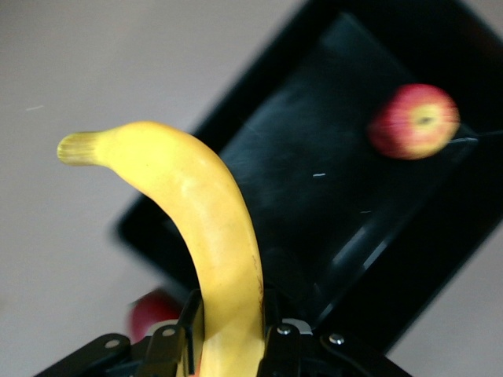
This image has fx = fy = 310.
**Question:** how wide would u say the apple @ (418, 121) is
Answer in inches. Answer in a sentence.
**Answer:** The apple @ (418, 121) is approximately 2.6 in in width.

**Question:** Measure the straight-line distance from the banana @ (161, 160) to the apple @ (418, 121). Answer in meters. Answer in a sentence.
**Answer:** As the crow flies, the banana @ (161, 160) to the apple @ (418, 121) is 0.244 m.

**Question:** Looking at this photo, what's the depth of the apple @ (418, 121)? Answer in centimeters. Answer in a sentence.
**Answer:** Looking through the camera, the apple @ (418, 121) is about 27.6 cm away.

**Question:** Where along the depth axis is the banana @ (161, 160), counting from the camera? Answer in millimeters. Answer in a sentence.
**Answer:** From the lens, the banana @ (161, 160) is about 132 mm away.

